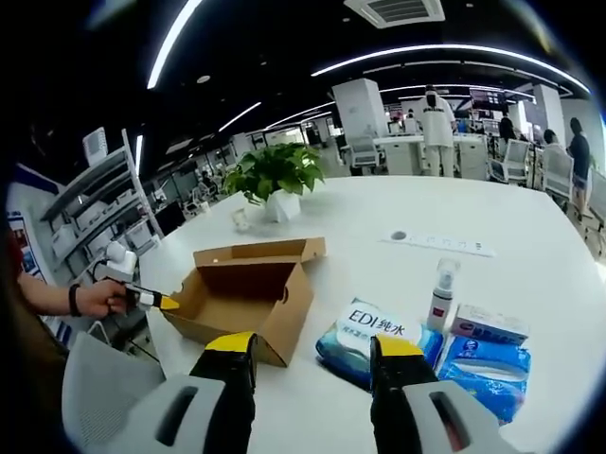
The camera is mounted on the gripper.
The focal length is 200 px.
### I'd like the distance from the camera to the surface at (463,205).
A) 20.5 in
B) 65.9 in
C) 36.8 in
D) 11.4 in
A) 20.5 in

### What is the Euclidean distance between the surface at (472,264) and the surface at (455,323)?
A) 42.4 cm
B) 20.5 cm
B) 20.5 cm

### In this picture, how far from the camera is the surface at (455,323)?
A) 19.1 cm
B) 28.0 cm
A) 19.1 cm

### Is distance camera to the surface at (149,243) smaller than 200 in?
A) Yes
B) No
A) Yes

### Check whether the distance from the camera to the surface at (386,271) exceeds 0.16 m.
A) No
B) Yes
B) Yes

